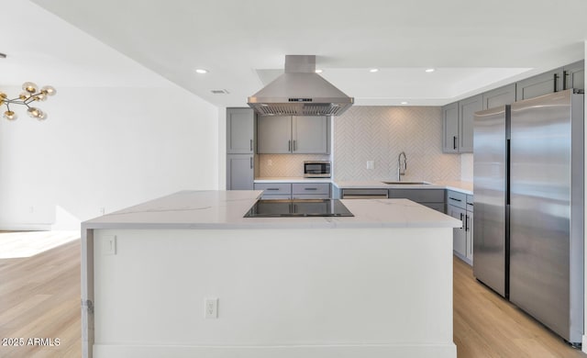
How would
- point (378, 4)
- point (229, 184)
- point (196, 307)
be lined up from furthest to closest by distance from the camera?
point (229, 184) → point (196, 307) → point (378, 4)

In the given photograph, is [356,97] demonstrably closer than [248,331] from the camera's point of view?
No

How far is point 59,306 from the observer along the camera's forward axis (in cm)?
273

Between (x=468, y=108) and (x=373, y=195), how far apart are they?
1.66 meters

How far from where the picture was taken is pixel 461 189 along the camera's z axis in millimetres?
3803

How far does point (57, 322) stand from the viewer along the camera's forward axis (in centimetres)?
245

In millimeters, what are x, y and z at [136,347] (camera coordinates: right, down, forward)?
(-950, 1016, 1956)

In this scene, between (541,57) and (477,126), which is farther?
(477,126)

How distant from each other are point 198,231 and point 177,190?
3659 mm

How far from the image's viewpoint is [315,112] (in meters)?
2.92

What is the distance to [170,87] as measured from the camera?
17.2ft

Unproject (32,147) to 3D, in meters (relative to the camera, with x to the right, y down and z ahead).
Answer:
(-4.31, -0.52, 5.36)

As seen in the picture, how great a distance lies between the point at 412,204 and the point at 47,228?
5828 millimetres

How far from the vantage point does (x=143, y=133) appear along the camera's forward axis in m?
5.33

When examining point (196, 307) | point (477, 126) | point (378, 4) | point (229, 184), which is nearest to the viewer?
point (378, 4)

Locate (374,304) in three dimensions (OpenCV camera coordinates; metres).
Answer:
(0.49, 0.76, 1.97)

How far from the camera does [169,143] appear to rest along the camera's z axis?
210 inches

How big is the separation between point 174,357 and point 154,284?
45 cm

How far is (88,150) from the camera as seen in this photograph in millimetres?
5352

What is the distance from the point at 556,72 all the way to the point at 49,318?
4.59 meters

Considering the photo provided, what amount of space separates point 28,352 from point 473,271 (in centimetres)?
377

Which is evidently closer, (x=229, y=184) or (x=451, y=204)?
(x=451, y=204)

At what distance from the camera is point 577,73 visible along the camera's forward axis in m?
2.54
